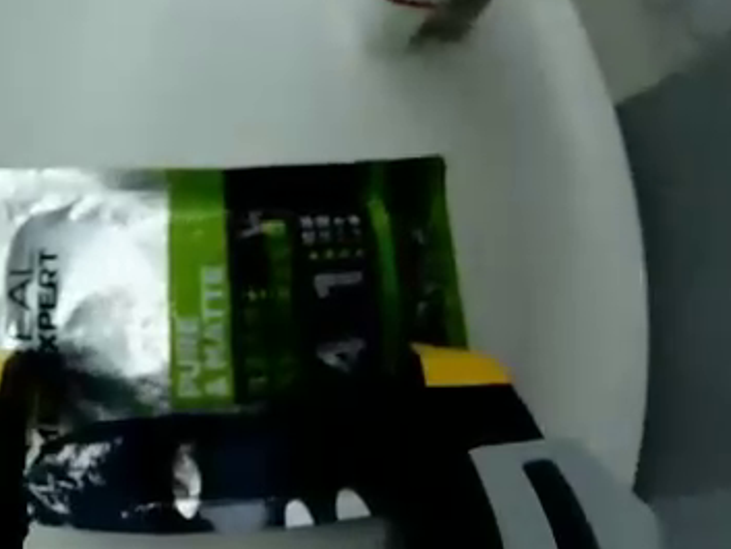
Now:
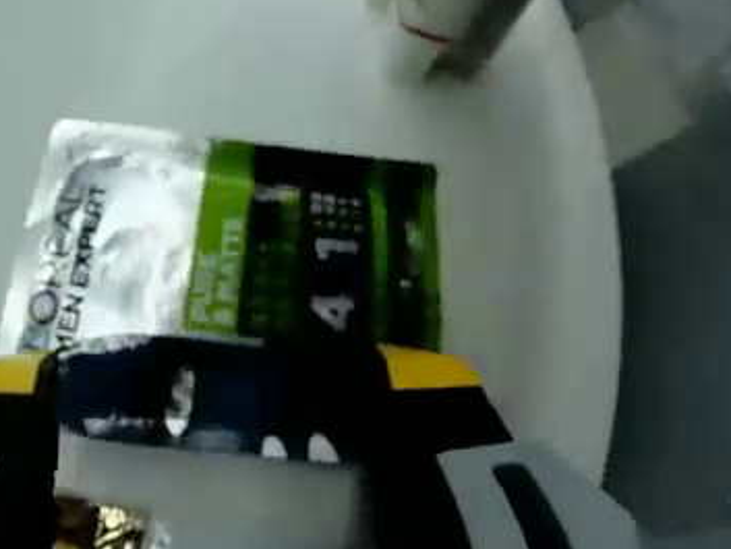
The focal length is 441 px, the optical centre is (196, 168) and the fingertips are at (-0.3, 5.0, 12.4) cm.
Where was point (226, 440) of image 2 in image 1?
[246, 514]
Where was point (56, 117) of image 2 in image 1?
out of view
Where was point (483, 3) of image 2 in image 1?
out of view
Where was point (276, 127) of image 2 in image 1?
[243, 136]
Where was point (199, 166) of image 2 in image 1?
[161, 204]
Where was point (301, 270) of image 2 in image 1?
[299, 315]
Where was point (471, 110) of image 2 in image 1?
[462, 75]
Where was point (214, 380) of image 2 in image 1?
[216, 452]
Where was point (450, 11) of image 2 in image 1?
out of view
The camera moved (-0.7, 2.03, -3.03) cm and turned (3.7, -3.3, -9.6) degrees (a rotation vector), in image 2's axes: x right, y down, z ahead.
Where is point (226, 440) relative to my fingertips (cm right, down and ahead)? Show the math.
In image 1: (246, 514)
Lens distortion: too large to triangulate
Depth ~ 12.3 cm
Right of the camera ~ 1.0 cm
Down from the camera ~ 8.8 cm
Offset = (right, down, depth) - fingertips = (1.0, 8.8, 12.3) - (-0.3, 5.0, 12.4) = (1.3, 3.8, -0.1) cm
Would the fingertips close on that exact spot? no
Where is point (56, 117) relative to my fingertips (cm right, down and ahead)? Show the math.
In image 1: out of view, so can't triangulate
Depth ~ 18.0 cm
Right of the camera ~ -5.9 cm
Down from the camera ~ -2.2 cm
Offset = (right, down, depth) - fingertips = (-5.9, -2.2, 18.0) - (-0.3, 5.0, 12.4) = (-5.6, -7.2, 5.6) cm
Would the fingertips close on that exact spot? no
